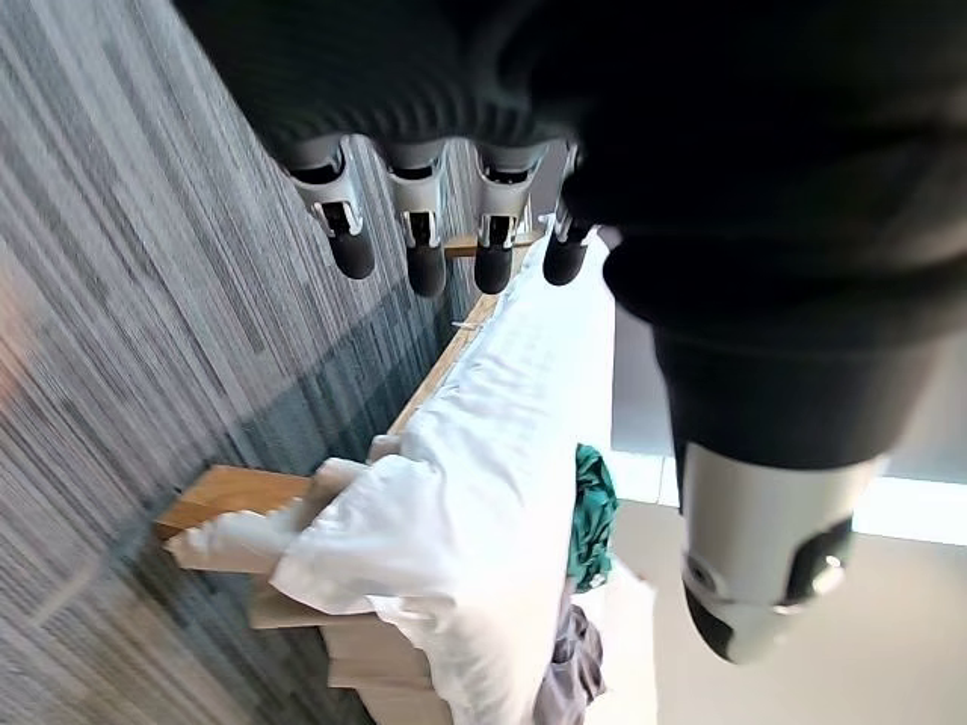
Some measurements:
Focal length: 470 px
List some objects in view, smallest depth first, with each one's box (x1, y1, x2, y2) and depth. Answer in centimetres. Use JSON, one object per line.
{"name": "white pillow", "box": [272, 240, 613, 725], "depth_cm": 57.9}
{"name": "gray cloth", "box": [533, 578, 606, 725], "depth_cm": 72.0}
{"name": "green cloth", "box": [567, 444, 618, 594], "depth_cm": 80.6}

